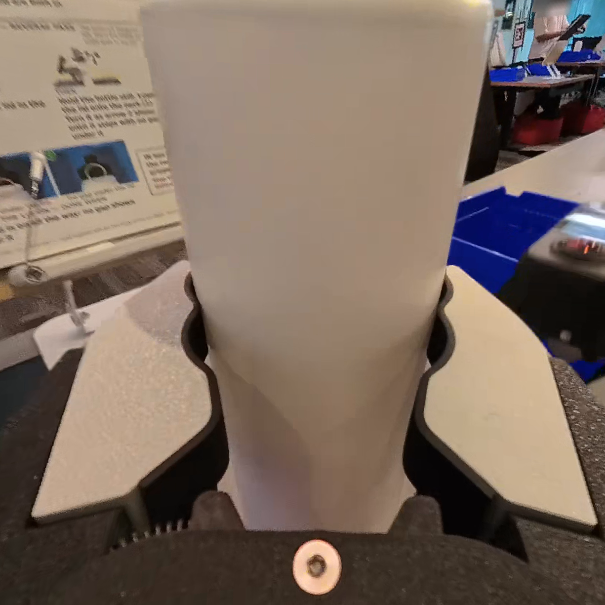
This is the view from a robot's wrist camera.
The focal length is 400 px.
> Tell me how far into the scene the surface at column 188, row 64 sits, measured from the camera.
The camera sees the surface at column 188, row 64 at a depth of 6.5 centimeters.
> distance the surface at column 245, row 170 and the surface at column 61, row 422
The 3D distance between the surface at column 245, row 170 and the surface at column 61, row 422 comes to 5.6 centimeters.
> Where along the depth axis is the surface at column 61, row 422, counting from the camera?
Seen from the camera, the surface at column 61, row 422 lies at a depth of 7.5 centimeters.
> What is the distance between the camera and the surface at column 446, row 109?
Judging by eye, the surface at column 446, row 109 is 6.8 centimeters from the camera.
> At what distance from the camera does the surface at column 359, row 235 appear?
From the viewpoint of this photo, the surface at column 359, row 235 is 7.5 centimeters away.
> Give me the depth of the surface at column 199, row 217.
The distance between the lens and the surface at column 199, row 217 is 8.3 centimeters.
